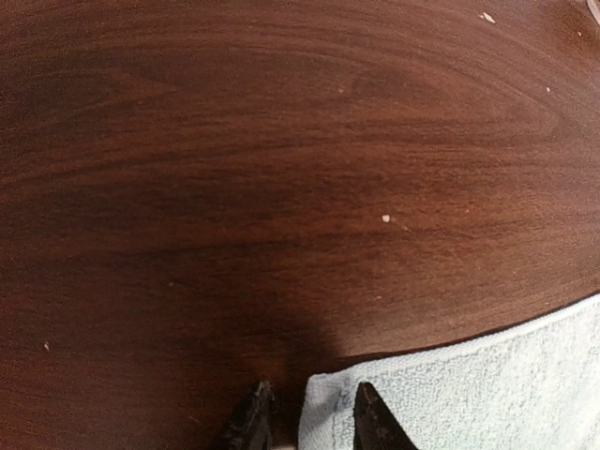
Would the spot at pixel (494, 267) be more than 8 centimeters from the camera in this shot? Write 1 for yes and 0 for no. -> 1
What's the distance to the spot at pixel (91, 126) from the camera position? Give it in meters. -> 0.088 meters
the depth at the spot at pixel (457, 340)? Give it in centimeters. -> 11.2 centimeters
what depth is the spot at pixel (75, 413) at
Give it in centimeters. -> 8.0 centimeters
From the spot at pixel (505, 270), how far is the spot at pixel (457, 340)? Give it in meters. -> 0.039 meters
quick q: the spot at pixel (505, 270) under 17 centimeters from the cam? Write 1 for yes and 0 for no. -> 1
